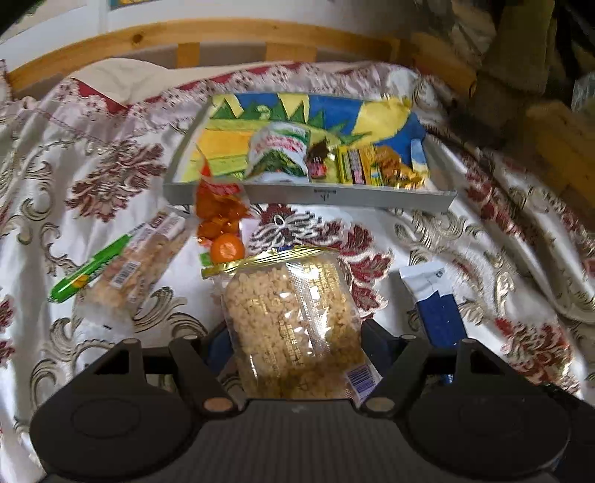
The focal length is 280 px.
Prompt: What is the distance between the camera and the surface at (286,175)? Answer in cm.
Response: about 29.9 cm

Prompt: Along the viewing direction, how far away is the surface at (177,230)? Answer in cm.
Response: about 25.5 cm

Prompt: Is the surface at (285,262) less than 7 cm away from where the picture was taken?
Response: no

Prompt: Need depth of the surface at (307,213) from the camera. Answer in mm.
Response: about 304 mm

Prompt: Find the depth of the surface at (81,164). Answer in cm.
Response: about 32.1 cm

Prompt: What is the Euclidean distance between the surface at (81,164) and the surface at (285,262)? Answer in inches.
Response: about 16.3 in

